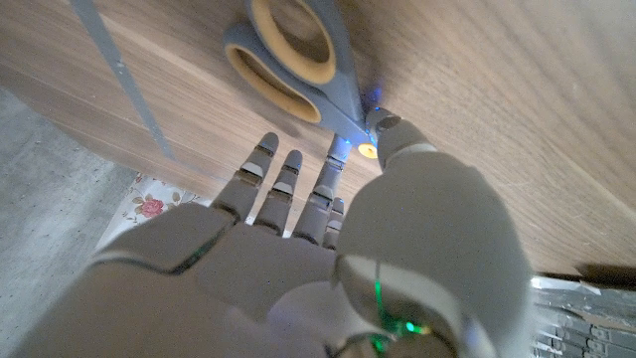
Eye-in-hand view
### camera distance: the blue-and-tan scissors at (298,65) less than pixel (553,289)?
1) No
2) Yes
2

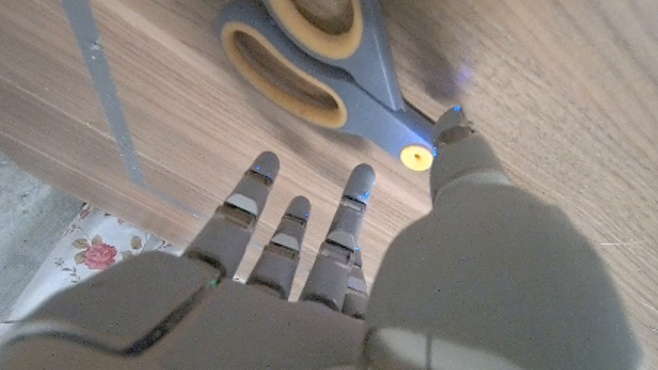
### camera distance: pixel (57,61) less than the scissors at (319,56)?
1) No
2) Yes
1

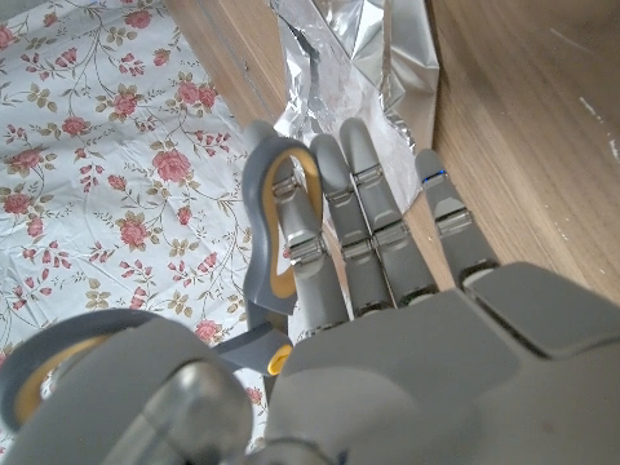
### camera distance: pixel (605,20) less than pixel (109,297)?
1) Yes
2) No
1

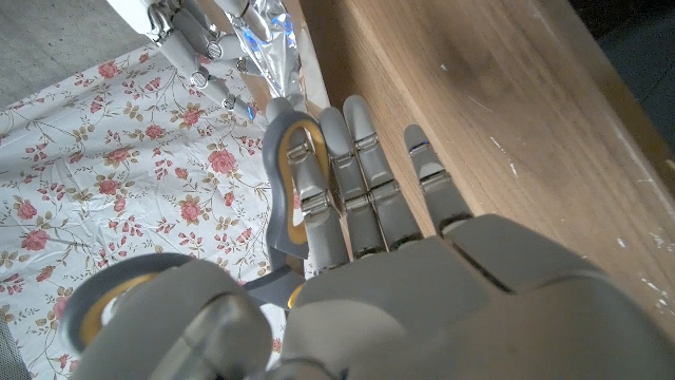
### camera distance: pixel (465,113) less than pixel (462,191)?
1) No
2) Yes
2

